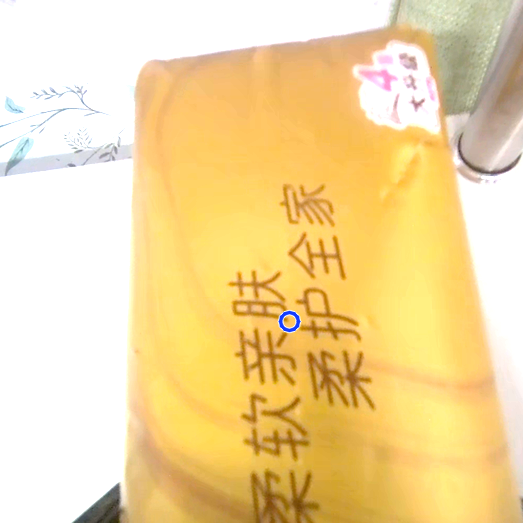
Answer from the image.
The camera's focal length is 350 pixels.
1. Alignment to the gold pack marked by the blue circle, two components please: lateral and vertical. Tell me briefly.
You'd go 0.4 cm left and 5.7 cm up.
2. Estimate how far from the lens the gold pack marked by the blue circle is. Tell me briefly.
6.3 cm, roughly.
